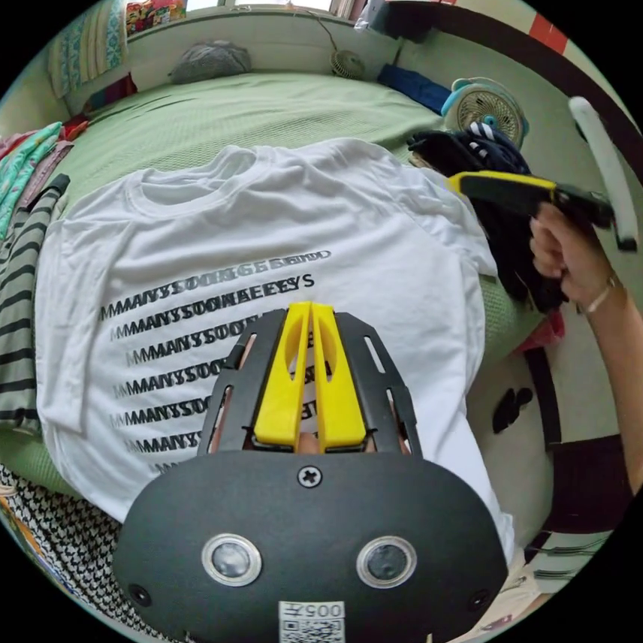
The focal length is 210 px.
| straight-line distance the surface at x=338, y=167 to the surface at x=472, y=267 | 10 in. |
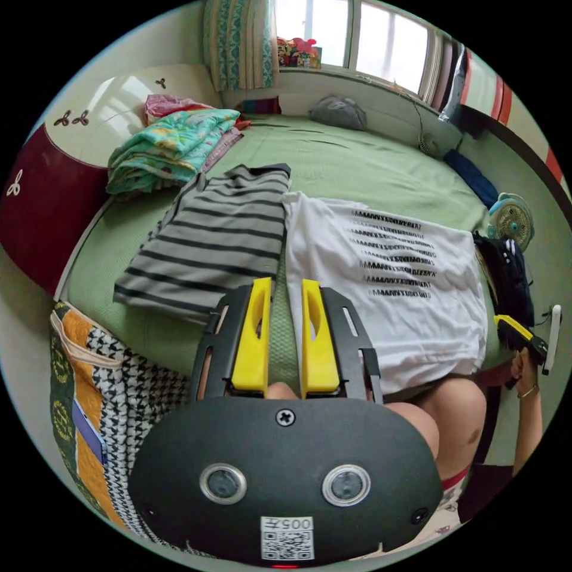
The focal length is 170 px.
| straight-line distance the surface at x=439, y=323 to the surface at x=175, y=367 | 23 in. |
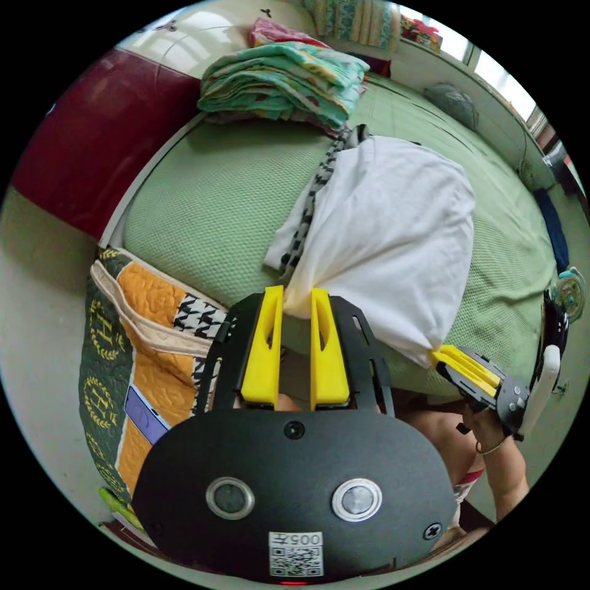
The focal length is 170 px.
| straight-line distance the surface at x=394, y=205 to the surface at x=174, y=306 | 16 in. |
